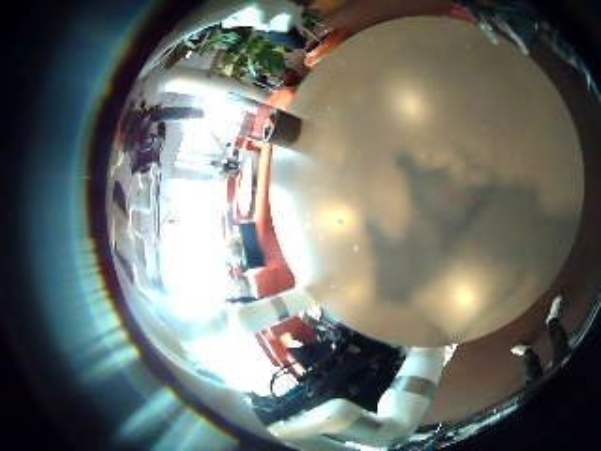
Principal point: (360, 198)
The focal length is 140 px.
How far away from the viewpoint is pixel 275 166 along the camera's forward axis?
0.502 m

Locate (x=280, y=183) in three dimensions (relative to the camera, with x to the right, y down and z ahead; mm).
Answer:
(-288, -55, 461)

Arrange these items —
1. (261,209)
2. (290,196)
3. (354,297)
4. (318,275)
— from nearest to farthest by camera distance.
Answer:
(354,297) → (318,275) → (290,196) → (261,209)

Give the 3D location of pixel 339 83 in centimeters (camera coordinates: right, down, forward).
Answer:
(-6.2, -32.2, 32.2)

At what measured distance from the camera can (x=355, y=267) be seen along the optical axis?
0.267 meters

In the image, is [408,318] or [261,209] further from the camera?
[261,209]

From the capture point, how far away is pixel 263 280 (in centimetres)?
111.0

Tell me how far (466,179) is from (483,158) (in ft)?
0.132

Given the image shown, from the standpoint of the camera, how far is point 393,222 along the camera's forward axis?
0.229 m

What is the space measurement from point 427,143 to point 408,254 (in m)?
0.179

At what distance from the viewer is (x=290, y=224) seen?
16.25 inches

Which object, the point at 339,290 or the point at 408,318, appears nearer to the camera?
the point at 408,318

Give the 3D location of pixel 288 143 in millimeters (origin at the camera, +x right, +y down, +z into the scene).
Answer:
(-239, -180, 413)

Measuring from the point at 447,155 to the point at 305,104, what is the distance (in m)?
0.473

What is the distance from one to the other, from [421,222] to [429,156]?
102 mm

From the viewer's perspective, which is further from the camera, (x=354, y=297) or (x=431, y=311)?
(x=354, y=297)

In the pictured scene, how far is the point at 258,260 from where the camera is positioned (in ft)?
2.737

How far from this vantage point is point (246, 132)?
313 mm

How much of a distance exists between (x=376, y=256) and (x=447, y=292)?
0.135m

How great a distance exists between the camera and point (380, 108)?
24.9 cm

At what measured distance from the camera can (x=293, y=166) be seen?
1.358 ft

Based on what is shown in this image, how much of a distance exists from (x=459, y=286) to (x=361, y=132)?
32.5 cm

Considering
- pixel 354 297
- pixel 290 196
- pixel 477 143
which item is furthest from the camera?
pixel 290 196
